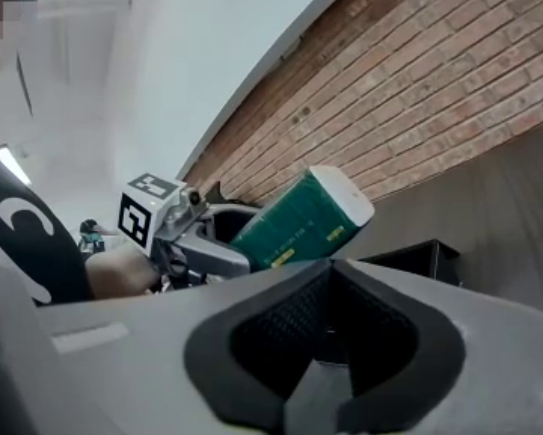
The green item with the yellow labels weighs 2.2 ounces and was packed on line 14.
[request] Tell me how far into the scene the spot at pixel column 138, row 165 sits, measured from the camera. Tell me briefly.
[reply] Around 2180 mm.
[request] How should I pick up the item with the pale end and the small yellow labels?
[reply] Grip it gently around its sides so that you don't crush it.
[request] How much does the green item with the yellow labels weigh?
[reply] 2.2 ounces
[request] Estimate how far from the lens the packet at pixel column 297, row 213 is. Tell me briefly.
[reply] About 193 mm.
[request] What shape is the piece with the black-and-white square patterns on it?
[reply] It is shaped like a cube.
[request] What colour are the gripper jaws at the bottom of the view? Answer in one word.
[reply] Black
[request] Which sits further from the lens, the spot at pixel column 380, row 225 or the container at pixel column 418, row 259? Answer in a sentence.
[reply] The spot at pixel column 380, row 225, it's more distant.
